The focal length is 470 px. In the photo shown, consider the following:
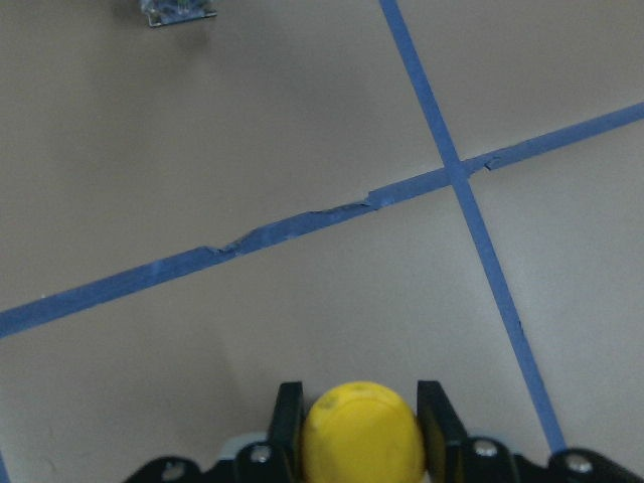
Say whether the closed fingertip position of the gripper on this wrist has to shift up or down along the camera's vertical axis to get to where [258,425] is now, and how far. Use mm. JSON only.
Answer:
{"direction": "down", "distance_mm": 23}

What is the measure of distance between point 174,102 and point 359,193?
0.097 metres

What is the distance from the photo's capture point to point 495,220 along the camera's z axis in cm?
25.0

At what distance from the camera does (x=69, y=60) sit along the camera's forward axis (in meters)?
0.205

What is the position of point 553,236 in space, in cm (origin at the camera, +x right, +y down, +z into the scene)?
(12.7, -0.3, 25.9)

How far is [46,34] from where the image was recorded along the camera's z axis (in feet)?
0.671

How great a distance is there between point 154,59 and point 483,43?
0.581ft

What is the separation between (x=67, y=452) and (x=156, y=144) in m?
0.133

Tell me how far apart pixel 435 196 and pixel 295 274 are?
8.4 cm

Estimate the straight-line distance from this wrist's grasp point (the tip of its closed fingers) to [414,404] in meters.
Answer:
0.075

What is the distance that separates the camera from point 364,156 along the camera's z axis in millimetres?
236

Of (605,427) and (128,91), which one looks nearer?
(128,91)

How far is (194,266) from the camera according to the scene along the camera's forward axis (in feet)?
0.681

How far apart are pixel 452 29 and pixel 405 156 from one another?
0.267 feet

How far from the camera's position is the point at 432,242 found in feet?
0.783

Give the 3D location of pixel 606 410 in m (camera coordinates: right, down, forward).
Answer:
(0.153, 0.092, 0.253)

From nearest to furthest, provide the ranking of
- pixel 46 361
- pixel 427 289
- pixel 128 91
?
pixel 46 361, pixel 128 91, pixel 427 289

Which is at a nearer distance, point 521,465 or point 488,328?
point 521,465

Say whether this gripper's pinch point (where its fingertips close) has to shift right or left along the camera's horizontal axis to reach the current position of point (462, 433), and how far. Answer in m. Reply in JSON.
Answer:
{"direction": "right", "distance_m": 0.024}

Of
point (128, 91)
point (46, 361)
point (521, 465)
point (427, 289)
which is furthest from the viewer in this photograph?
point (427, 289)

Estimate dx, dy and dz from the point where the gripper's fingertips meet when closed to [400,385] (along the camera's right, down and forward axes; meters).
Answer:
(0.025, 0.012, 0.064)

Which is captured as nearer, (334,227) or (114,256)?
(114,256)

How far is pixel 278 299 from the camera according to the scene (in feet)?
0.705

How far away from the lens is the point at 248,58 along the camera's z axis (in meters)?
0.227

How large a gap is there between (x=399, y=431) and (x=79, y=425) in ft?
0.430

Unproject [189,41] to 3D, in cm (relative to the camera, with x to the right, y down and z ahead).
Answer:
(-6.3, -9.4, 22.1)

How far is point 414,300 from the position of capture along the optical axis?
0.762 feet
